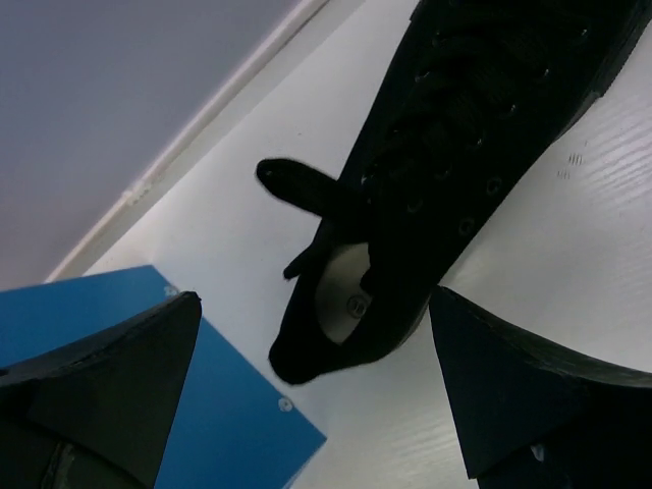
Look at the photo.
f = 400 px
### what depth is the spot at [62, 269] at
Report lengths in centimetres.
45.4 centimetres

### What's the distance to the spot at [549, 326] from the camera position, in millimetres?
205 millimetres

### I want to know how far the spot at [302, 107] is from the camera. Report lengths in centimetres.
25.9 centimetres

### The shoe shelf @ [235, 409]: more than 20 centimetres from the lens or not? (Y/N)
Y

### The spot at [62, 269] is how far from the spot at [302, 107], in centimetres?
36.4 centimetres

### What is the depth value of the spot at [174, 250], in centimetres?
33.8 centimetres

